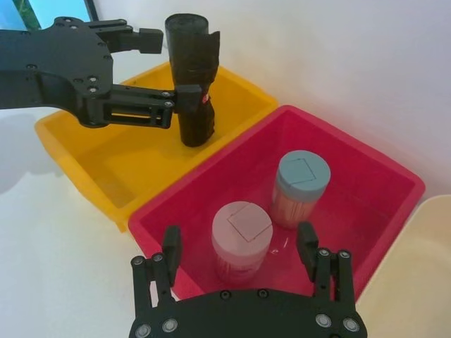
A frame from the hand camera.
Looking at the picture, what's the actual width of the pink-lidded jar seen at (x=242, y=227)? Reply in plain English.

Measured across, the pink-lidded jar seen at (x=242, y=227) comes to 1.9 inches.

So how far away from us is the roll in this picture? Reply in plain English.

The roll has a depth from the camera of 10.7 inches.

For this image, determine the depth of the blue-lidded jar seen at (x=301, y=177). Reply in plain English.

The depth of the blue-lidded jar seen at (x=301, y=177) is 10.4 inches.

